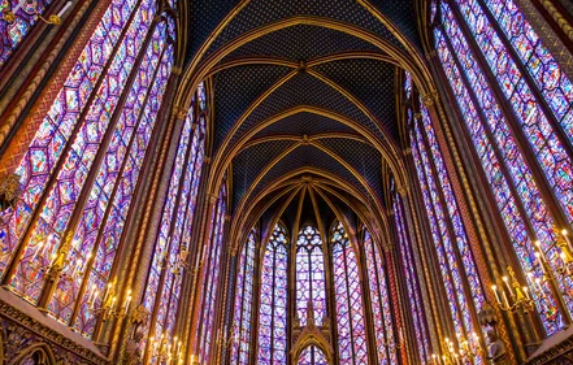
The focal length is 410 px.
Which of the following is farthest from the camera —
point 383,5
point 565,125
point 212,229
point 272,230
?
point 272,230

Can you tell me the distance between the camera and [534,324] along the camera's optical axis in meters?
9.12

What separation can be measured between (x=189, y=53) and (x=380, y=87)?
29.4ft

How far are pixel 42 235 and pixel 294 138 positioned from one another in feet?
54.4

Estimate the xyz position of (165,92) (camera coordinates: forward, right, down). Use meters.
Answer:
(14.54, -4.31, -3.19)

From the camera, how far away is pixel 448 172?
40.8 feet

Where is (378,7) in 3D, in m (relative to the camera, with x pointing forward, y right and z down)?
(15.76, 3.51, -6.71)

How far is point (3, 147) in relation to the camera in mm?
6370

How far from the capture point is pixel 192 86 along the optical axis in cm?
1566

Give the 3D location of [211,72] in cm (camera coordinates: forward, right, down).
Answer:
(1675, -309, -452)

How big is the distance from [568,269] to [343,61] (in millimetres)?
13669

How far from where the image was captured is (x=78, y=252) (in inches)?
354

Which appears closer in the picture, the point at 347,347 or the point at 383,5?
the point at 383,5

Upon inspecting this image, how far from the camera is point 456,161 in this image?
39.6 feet

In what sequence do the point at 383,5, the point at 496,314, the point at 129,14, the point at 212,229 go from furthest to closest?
the point at 212,229, the point at 383,5, the point at 129,14, the point at 496,314

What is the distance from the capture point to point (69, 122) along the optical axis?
8.74 m

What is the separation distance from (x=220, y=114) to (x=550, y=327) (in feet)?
51.8

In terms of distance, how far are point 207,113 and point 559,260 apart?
15393 mm

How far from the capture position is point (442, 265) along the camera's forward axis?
590 inches

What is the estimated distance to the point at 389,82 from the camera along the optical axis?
19.3 metres

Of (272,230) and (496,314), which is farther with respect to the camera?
(272,230)

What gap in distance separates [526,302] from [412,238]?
844cm

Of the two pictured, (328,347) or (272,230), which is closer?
(328,347)
